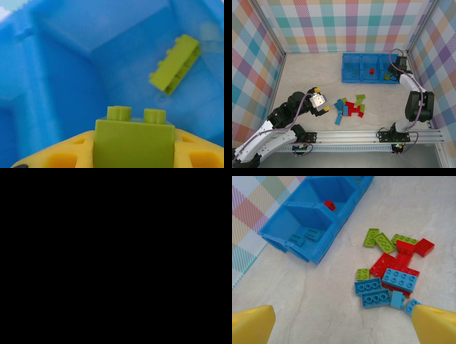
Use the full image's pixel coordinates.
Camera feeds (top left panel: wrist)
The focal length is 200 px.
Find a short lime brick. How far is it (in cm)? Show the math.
Location: (134, 142)
Opposite edges: (95, 137), (173, 144)
Span in pixels = √((173 − 95)² + (144 − 137)²) = 78 px
Physical span ≈ 3.1 cm
Distance from the camera = focal length × physical span / span in pixels = 200 × 3.1 / 78 = 7.9 cm
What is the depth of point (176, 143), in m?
0.076
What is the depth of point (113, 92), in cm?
25.5
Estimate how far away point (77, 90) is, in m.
0.198
